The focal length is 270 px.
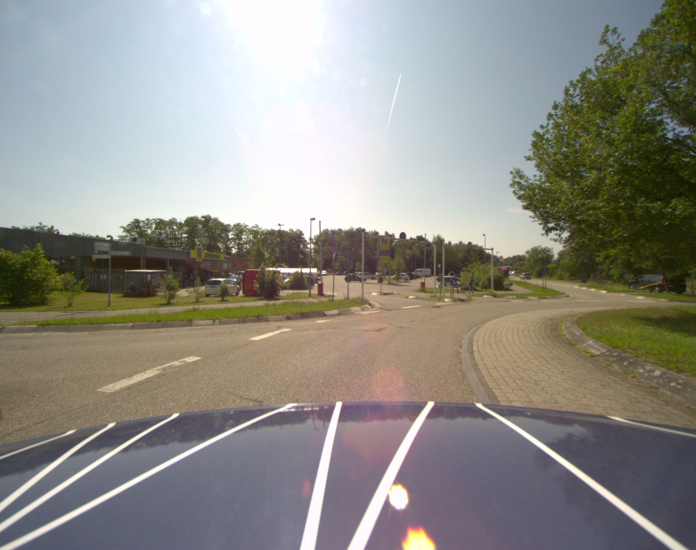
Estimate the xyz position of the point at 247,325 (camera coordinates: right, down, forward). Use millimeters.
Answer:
(-3387, 1661, 9039)

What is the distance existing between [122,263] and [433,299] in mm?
34140

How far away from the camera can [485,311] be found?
44.1 feet

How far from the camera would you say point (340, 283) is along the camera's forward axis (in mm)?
46750

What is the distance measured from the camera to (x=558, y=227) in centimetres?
1019

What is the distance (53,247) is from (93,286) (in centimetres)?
500

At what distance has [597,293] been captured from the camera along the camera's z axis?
27.6 metres

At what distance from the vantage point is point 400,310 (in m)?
13.1

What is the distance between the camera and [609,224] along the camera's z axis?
6.45 meters

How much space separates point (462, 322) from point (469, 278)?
24.6 metres

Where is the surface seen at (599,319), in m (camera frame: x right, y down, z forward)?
(8.11, 1.44, 9.16)

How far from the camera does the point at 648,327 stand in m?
8.10

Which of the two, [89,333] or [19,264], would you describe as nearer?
[89,333]

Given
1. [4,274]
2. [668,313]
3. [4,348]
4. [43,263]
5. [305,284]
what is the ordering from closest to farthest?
[4,348]
[668,313]
[4,274]
[43,263]
[305,284]

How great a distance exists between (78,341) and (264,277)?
12394 millimetres

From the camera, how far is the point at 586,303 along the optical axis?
60.4ft

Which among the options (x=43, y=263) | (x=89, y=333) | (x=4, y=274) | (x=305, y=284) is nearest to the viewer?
(x=89, y=333)

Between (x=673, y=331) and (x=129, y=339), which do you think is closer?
(x=129, y=339)

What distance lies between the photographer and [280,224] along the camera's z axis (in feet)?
110

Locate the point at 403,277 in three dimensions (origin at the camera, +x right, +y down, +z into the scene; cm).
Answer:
(1112, 37, 5602)

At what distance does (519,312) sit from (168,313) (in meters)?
16.4

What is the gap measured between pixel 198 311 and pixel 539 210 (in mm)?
14858

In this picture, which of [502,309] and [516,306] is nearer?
[502,309]
